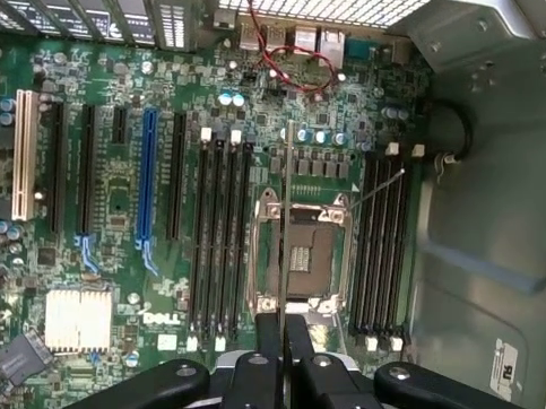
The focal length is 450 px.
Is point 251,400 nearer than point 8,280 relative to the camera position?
Yes

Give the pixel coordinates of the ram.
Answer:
(286,217)

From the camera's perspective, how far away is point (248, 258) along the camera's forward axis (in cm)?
33.2

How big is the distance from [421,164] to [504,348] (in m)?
0.143

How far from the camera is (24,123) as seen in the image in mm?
283

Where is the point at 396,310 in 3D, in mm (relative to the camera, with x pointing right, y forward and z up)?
(98, 364, -85)

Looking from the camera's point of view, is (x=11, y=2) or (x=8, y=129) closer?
(x=11, y=2)

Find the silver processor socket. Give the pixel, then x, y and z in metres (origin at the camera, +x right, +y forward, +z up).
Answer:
(303, 251), at (0.023, 0.341, -0.036)

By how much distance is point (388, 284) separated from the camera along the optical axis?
361 millimetres

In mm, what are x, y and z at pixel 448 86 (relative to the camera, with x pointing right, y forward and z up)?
(125, 324, 84)

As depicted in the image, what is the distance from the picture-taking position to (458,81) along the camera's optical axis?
0.311m

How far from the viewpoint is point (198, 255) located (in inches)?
12.75

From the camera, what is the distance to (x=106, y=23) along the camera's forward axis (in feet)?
0.840

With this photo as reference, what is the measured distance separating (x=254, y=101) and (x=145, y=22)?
9.9 cm

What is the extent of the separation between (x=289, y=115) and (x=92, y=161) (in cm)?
14.5

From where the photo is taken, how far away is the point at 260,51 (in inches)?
12.26

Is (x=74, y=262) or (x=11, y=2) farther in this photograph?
(x=74, y=262)

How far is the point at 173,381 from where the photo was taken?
9.6 centimetres
